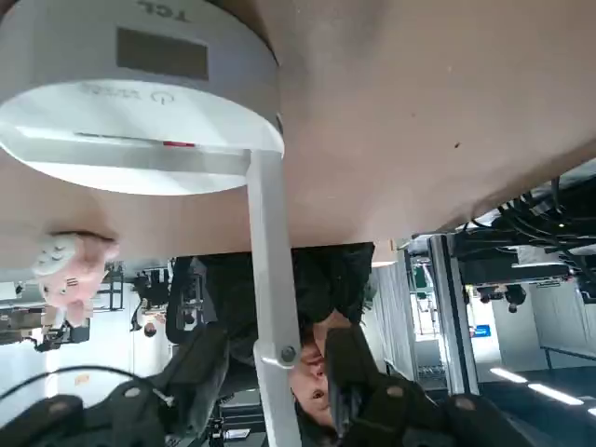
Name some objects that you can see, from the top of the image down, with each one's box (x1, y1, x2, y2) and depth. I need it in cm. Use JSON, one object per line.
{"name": "white desk lamp", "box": [0, 0, 301, 446], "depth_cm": 12.0}
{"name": "pink plush toy", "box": [33, 233, 119, 326], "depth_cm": 41.7}

